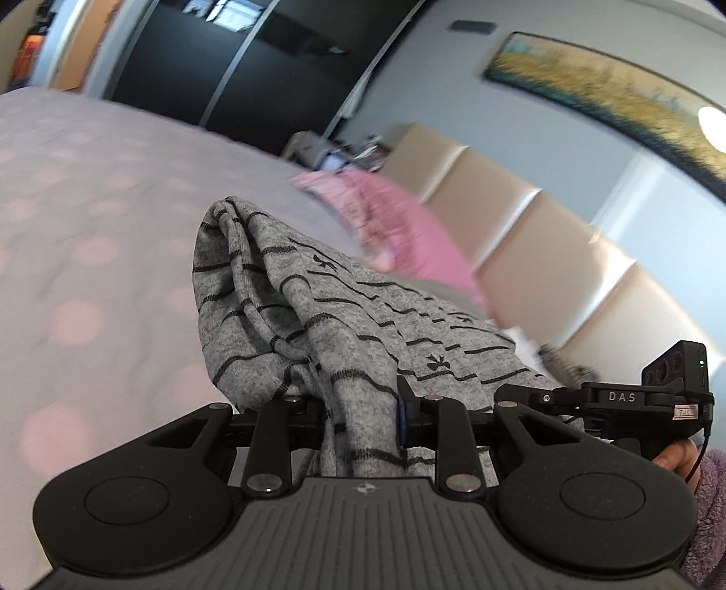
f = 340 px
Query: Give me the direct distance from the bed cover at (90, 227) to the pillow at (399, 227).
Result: 0.840 m
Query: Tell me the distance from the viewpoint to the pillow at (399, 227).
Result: 1.028 m
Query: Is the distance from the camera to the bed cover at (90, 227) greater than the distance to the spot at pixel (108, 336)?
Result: yes
